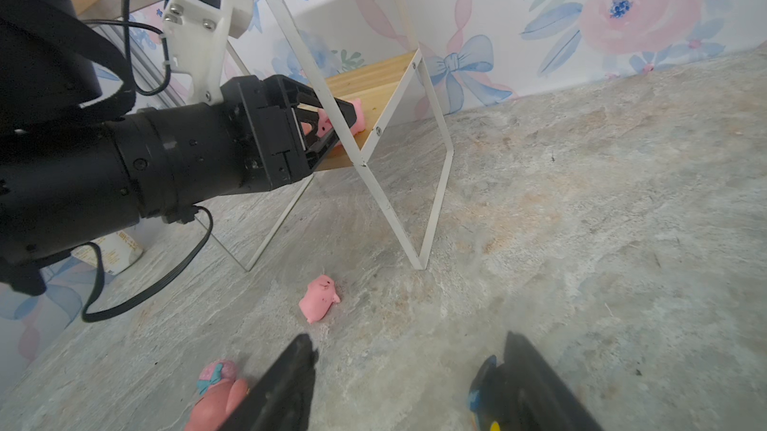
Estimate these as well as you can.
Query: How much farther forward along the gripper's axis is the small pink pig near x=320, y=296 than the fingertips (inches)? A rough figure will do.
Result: approximately 8 inches
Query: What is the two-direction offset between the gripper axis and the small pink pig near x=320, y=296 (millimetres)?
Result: left by 105 millimetres and down by 189 millimetres
